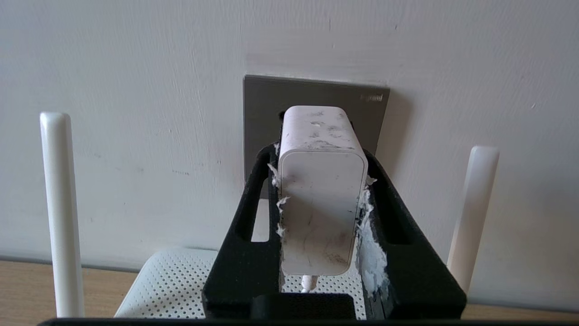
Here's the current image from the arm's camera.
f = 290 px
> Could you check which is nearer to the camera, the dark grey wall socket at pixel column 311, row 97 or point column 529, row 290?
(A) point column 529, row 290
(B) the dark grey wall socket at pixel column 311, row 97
B
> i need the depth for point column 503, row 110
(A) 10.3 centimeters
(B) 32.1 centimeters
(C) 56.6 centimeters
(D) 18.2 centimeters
D
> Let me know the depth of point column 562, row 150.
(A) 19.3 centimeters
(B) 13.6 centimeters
A
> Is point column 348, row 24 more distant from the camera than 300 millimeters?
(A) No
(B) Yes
A
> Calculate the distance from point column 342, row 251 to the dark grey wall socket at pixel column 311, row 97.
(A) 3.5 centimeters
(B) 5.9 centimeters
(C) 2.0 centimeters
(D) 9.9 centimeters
D
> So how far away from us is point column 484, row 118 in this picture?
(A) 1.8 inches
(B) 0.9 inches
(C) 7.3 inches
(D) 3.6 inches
C
